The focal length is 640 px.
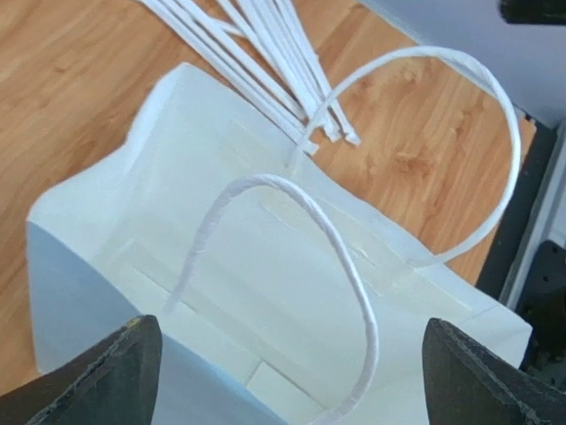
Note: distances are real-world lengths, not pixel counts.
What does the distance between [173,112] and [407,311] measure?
0.154 meters

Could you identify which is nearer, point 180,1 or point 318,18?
point 180,1

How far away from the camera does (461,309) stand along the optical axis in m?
0.311

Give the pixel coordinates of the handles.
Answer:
(363, 305)

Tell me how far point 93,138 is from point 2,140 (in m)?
0.074

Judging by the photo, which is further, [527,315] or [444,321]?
[527,315]

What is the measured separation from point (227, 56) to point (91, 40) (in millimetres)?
131

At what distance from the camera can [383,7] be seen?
2.627 ft

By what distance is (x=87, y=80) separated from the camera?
0.590 m

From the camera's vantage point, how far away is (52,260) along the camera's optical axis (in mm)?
260

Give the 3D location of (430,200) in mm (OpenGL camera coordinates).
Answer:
(154, 11, -660)

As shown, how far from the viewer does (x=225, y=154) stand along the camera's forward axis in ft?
1.038

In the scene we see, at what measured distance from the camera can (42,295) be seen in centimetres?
29.8

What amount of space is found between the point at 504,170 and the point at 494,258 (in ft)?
0.367

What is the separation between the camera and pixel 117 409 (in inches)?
4.34

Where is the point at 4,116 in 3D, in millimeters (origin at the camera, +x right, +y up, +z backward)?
(-237, 81, -549)

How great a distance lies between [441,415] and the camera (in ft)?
0.413

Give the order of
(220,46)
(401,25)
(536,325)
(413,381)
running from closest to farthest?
(413,381) < (536,325) < (220,46) < (401,25)
